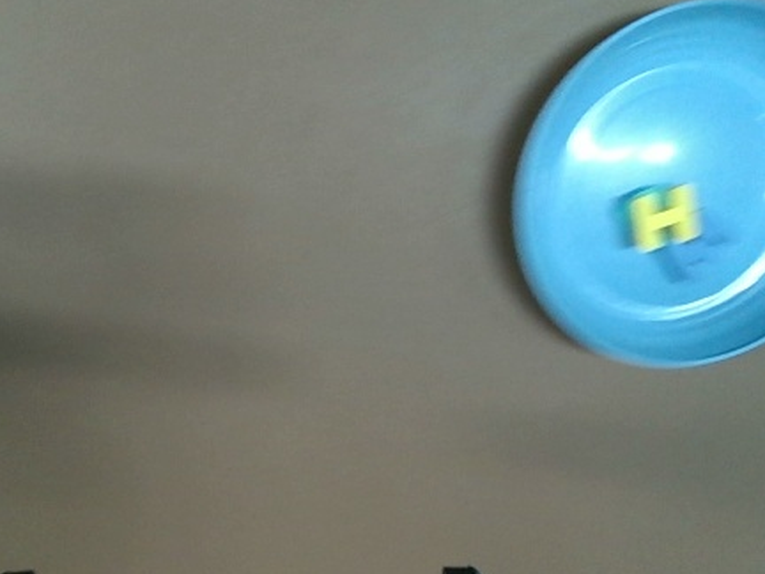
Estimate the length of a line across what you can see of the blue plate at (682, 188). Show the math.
True size: about 19.6 cm
Edges: (681, 4), (681, 365)
Apparent size = 365 - 4 = 361 px
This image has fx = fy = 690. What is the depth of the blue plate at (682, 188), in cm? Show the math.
Distance from the camera = focal length * true size / apparent size = 690 * 19.6 / 361 = 37.5 cm
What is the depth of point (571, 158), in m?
0.379
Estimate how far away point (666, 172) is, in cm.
38.5
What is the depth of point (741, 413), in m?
0.431
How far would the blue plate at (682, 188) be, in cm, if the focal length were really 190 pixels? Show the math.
Distance from the camera = focal length * true size / apparent size = 190 * 19.6 / 361 = 10.3 cm
